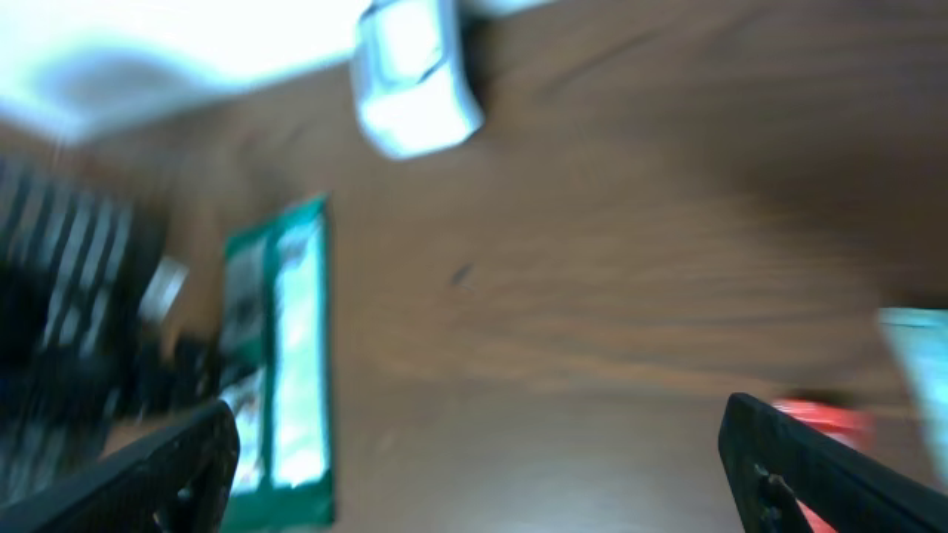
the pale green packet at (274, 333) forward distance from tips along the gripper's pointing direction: 0.335 meters.
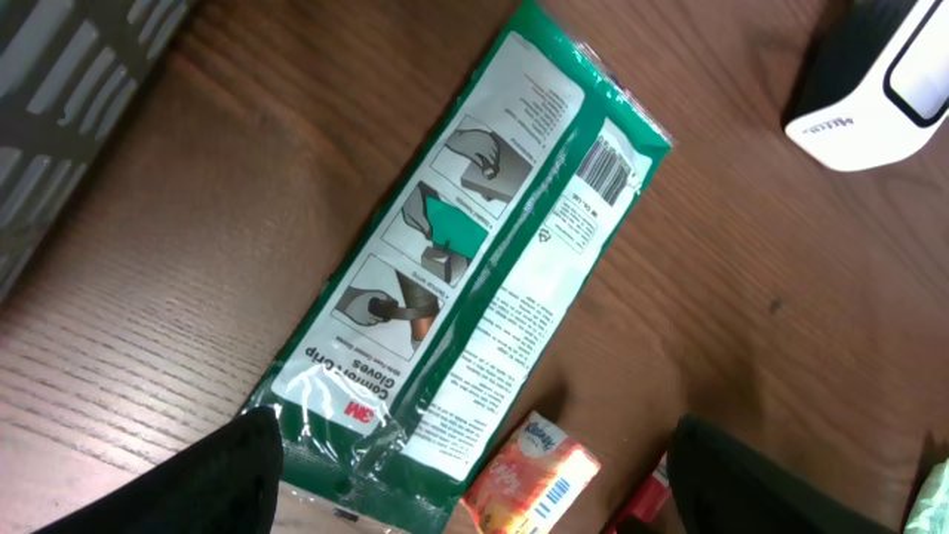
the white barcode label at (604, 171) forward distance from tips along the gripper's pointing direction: 0.232 meters.
